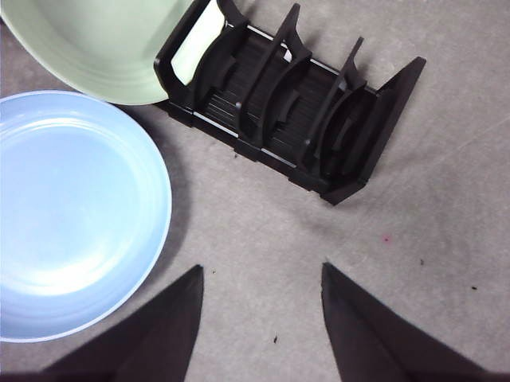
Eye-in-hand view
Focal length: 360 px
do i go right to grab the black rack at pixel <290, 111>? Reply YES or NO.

YES

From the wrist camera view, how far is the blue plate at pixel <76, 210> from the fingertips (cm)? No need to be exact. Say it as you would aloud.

twenty-four centimetres

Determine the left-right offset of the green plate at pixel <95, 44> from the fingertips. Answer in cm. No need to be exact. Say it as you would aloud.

left thirteen centimetres

